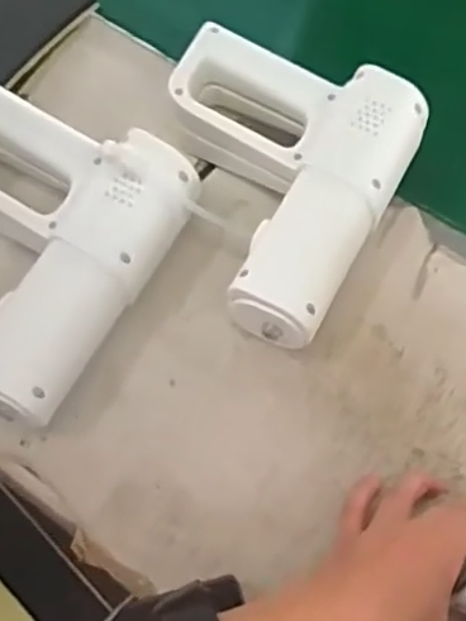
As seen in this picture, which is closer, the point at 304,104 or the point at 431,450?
the point at 431,450

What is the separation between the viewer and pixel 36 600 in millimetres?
1163

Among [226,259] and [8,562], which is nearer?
[226,259]

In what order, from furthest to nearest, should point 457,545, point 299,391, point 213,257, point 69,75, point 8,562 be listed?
point 8,562, point 69,75, point 213,257, point 299,391, point 457,545

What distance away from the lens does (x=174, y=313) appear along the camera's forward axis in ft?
1.769

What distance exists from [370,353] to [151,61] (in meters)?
0.357

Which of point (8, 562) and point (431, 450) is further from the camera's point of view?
point (8, 562)

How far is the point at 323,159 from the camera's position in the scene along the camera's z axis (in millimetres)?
536

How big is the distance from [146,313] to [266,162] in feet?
0.454

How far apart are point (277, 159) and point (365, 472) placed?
0.749 feet

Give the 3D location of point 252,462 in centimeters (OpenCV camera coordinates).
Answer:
(1.3, 10.1, 48.1)

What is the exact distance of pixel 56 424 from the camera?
0.496 metres

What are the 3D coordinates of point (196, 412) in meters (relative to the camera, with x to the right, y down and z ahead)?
(-0.024, 0.070, 0.497)

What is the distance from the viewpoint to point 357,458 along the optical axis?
48.5cm

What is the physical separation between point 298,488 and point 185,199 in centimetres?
21.6

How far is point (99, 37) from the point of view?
26.74 inches

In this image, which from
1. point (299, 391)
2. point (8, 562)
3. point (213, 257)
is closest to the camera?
point (299, 391)

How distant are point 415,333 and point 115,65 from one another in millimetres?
367

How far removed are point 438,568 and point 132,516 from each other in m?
0.193

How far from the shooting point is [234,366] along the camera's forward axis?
0.511 m

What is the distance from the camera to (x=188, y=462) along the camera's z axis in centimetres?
48.1

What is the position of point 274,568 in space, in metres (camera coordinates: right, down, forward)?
(0.026, 0.163, 0.455)

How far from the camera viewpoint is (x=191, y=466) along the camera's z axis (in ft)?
1.576
